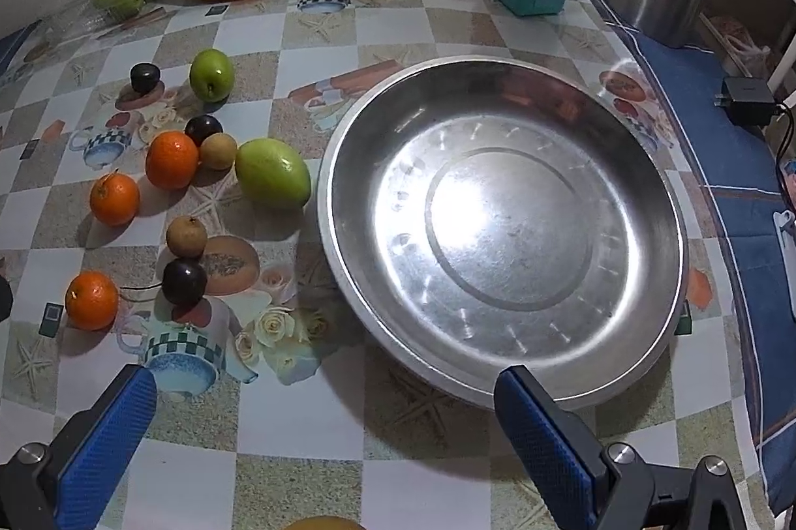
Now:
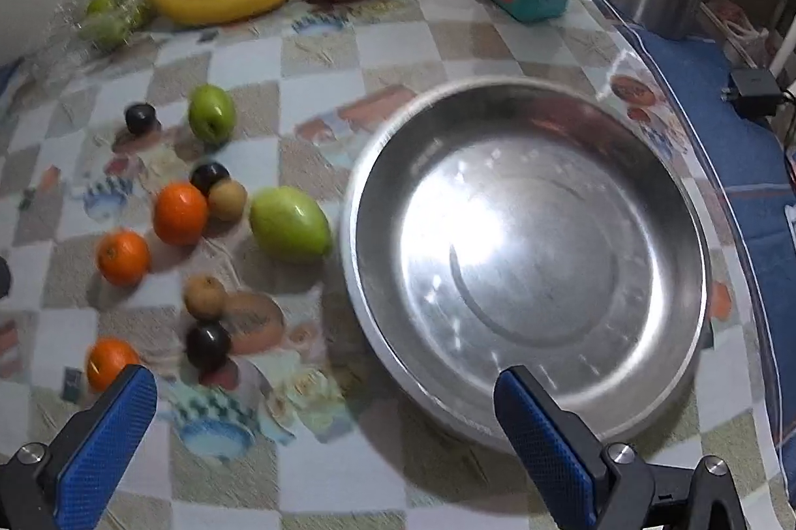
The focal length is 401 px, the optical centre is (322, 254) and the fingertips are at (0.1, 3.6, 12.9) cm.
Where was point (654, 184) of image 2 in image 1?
[634, 168]
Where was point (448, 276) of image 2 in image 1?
[422, 235]
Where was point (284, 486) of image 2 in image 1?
[243, 427]
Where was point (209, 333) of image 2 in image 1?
[186, 269]
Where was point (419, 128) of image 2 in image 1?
[403, 96]
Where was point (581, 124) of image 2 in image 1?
[559, 102]
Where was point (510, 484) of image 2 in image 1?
[472, 446]
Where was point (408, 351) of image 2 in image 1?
[379, 301]
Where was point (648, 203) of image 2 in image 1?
[628, 186]
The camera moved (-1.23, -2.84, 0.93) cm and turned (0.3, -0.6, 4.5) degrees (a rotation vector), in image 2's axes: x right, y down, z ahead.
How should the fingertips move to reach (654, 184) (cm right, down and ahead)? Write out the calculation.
Match in image 1: (634, 168)
Lens distortion: too large to triangulate
Depth by eye ≈ 19.9 cm
Right of the camera ≈ 22.5 cm
Down from the camera ≈ -4.8 cm
From the fingertips = (right, down, depth) - fingertips = (22.5, -4.8, 19.9) - (0.1, 3.6, 12.9) = (22.4, -8.4, 7.0) cm
Between the fingers? no
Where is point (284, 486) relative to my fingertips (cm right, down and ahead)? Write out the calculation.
Match in image 1: (243, 427)
Lens distortion: too large to triangulate
Depth by eye ≈ 18.9 cm
Right of the camera ≈ -2.0 cm
Down from the camera ≈ 12.5 cm
From the fingertips = (right, down, depth) - fingertips = (-2.0, 12.5, 18.9) - (0.1, 3.6, 12.9) = (-2.1, 8.9, 6.0) cm
Between the fingers? no
